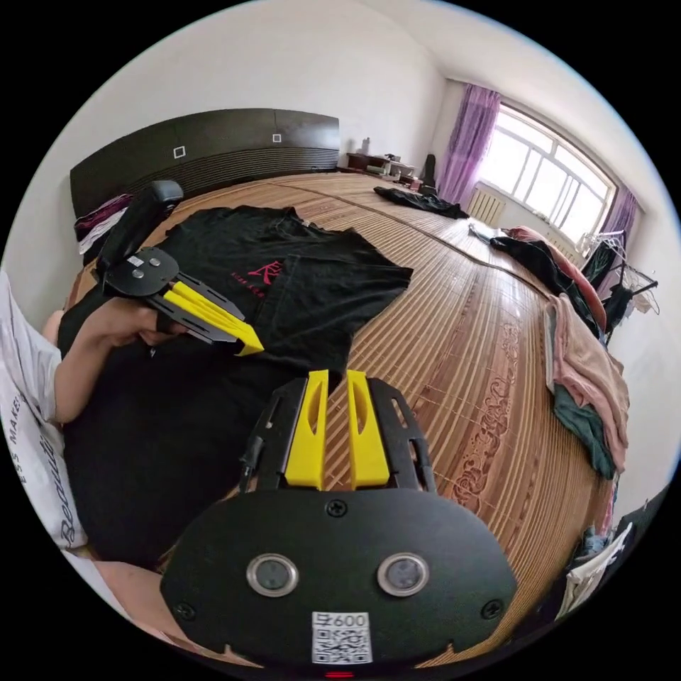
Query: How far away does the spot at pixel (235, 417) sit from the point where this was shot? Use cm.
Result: 22.8
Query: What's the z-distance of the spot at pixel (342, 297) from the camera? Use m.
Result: 0.360
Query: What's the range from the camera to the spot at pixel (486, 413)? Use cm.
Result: 23.1
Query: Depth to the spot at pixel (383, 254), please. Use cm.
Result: 48.3
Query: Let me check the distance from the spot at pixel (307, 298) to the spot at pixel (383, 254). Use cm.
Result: 26.8
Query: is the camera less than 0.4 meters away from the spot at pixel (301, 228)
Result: nope
